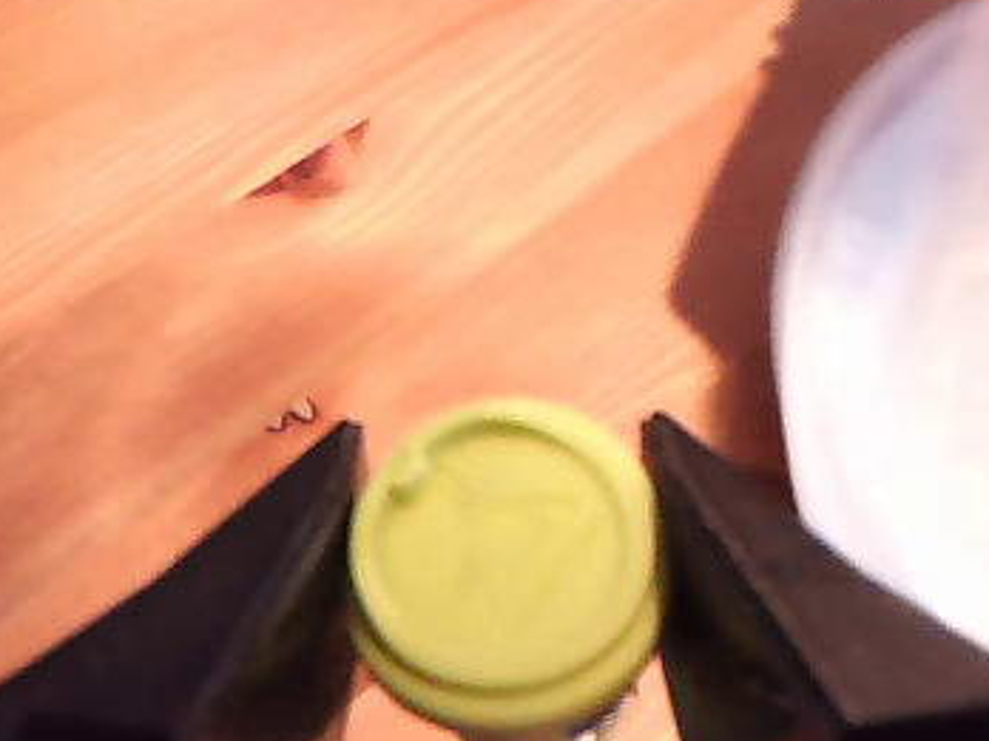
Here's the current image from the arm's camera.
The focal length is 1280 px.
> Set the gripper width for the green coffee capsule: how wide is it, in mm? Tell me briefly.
The green coffee capsule: about 28 millimetres.
